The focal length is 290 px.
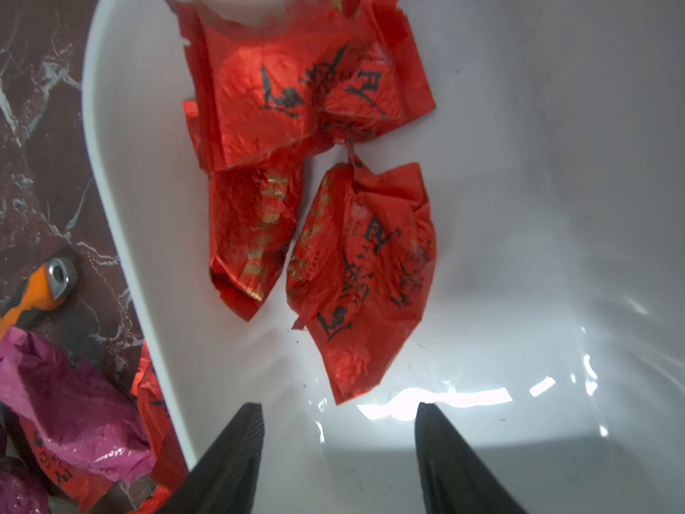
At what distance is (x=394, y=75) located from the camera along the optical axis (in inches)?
4.22

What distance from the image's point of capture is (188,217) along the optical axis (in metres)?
0.122

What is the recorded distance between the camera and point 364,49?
10.0cm

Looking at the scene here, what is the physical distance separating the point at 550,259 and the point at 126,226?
0.537 ft

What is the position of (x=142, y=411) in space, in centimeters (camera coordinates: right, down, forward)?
(-11.6, 8.3, 16.5)

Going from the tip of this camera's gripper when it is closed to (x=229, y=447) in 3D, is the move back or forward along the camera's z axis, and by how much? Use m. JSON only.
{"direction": "back", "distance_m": 0.023}

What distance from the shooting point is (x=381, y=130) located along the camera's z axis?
0.407 feet

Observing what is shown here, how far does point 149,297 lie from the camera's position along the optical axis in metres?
0.104

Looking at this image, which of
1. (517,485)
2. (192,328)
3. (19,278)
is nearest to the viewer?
(192,328)

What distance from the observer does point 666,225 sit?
0.108 m

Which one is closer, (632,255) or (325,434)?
(632,255)

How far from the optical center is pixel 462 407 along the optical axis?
139 millimetres

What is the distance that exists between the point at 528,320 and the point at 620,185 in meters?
0.058

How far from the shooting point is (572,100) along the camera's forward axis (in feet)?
0.361

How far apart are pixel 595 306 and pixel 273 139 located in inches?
5.47

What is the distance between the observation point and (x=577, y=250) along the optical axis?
116 millimetres

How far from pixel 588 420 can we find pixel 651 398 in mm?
23

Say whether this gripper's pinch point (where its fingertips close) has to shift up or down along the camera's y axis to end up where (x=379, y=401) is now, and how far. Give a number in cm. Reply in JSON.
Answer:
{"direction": "down", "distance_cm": 2.0}

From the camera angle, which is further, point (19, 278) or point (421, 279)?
point (19, 278)

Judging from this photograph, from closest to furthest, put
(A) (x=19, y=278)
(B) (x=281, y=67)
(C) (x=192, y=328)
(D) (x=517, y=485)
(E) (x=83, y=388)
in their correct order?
(B) (x=281, y=67), (C) (x=192, y=328), (D) (x=517, y=485), (E) (x=83, y=388), (A) (x=19, y=278)

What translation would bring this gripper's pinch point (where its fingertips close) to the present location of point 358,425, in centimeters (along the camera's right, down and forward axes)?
(1.0, 3.5, 6.0)

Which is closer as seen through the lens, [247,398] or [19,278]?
[247,398]

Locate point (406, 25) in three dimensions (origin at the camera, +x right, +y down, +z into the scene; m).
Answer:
(0.024, -0.083, 0.110)

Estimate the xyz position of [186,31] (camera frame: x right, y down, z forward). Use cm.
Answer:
(-5.0, -6.7, 9.0)

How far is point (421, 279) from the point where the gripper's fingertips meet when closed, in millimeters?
52

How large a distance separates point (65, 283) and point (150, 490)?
161mm

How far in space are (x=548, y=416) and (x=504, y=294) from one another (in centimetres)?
5.4
